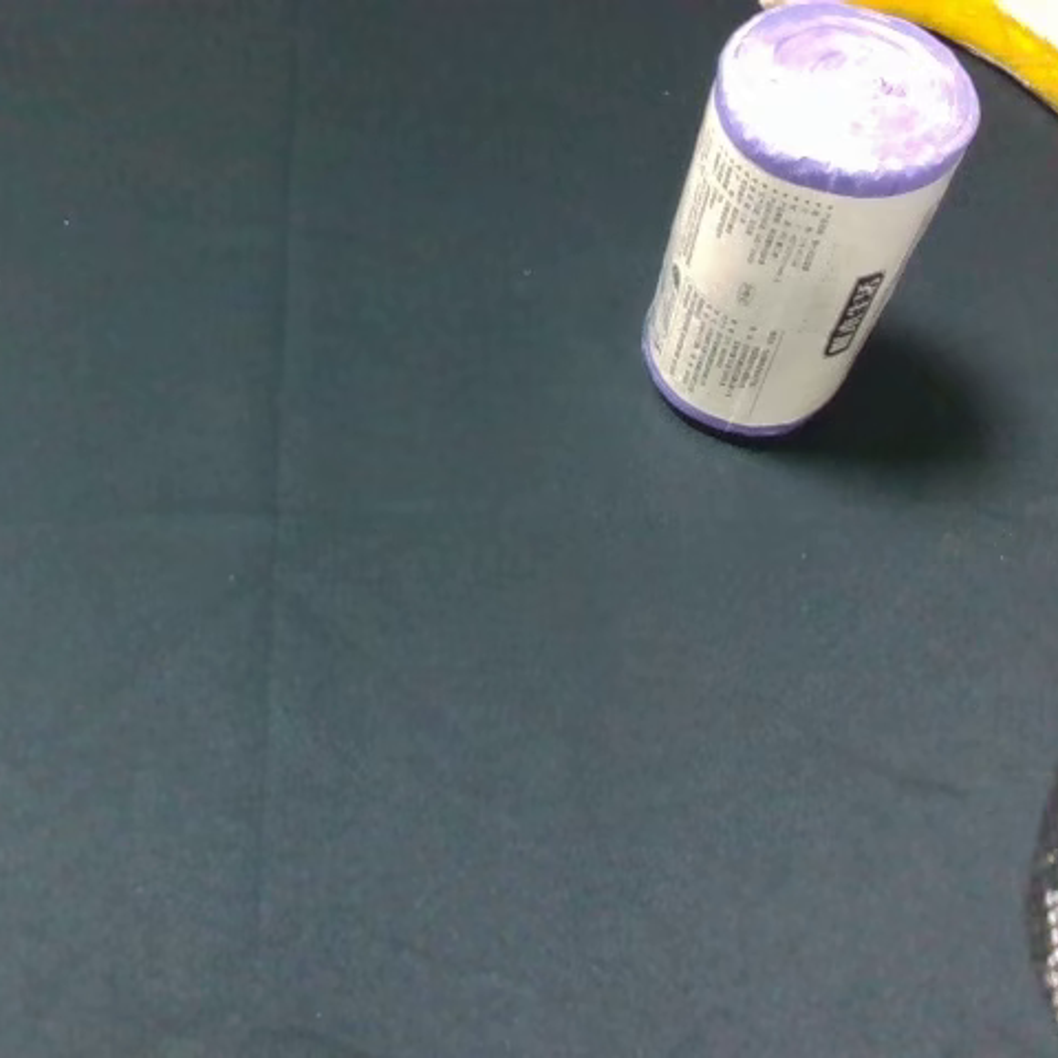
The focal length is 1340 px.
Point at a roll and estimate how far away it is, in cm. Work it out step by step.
Location: (803, 221)
Edges: (691, 163), (903, 272)
Apparent span = √((903 - 691)² + (272 - 163)²) = 238 px
True span ≈ 6.4 cm
Distance = focal length × true span / apparent span = 1340 × 6.4 / 238 = 36.0 cm
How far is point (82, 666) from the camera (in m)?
0.371
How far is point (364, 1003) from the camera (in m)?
0.329
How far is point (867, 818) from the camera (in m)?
0.357
